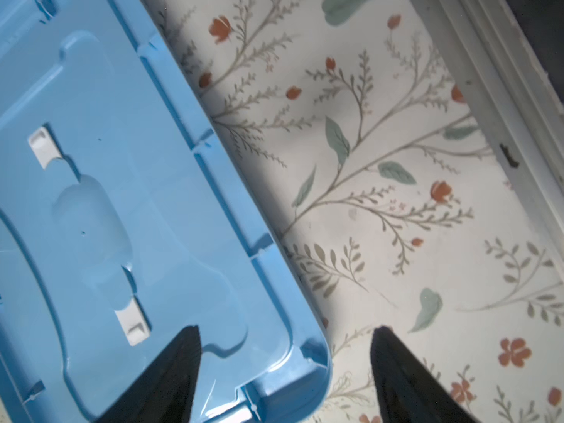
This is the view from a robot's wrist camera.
(1) Someone directly behind the camera, looking where it looks, wants to face the blue lid at (100, 236). Should they turn left or right?
Solution: Left
(2) What sign is the white side latch at (134, 325)'s horizontal offset from centre if leftward counts as positive, positive or negative?
Solution: Positive
(3) To bring the blue lid at (100, 236) to the middle of the view, should the viewport pan right or left?
Solution: Left
